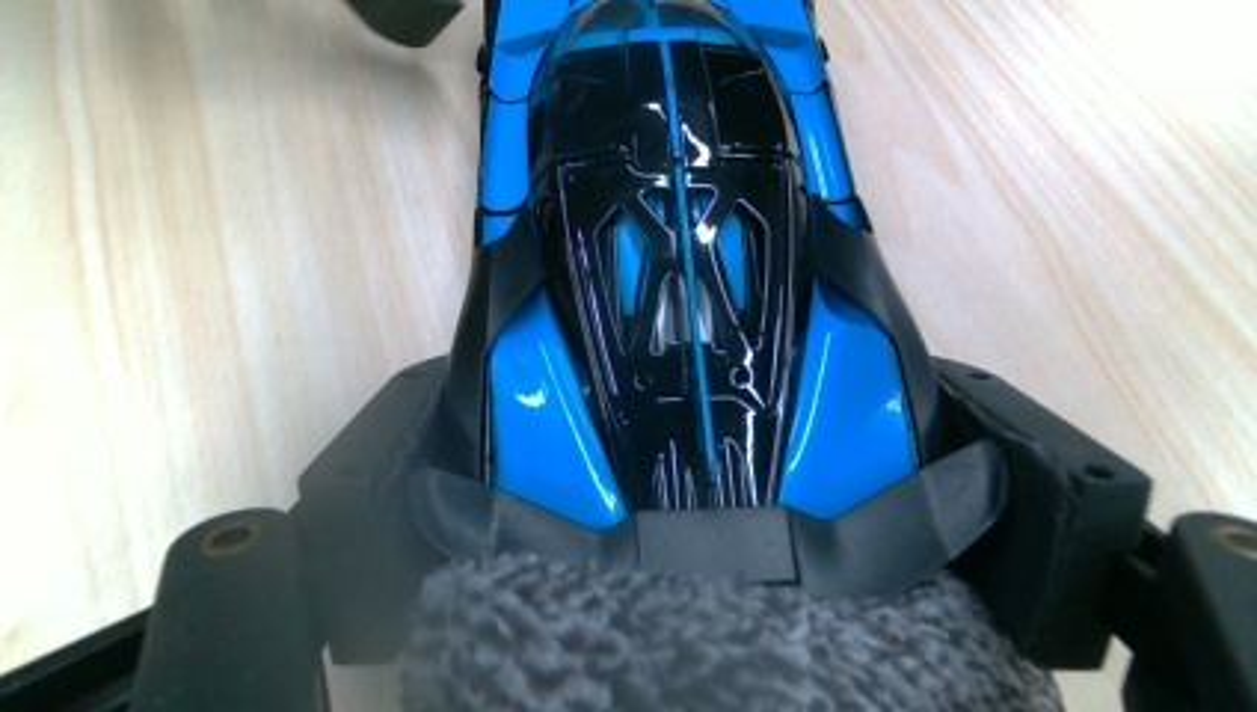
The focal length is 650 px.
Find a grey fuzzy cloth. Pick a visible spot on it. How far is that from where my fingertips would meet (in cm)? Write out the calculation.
Where the fingertips would meet: pixel (678, 393), depth: about 11.2 cm
Grey fuzzy cloth: pixel (544, 633), depth: about 5.7 cm
Forward = object depth - fingertip depth = 5.7 - 11.2 = -5.5 cm
Right of the fingertips: about -1.6 cm
Down from the fingertips: about 1.8 cm
Total distance = sqrt(forward^2 + right^2 + down^2) = sqrt((-5.5)^2 + (-1.6)^2 + 1.8^2) = 6.0 cm
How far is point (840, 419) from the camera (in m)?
0.08
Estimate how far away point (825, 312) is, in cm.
8.2
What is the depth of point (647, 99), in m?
0.09
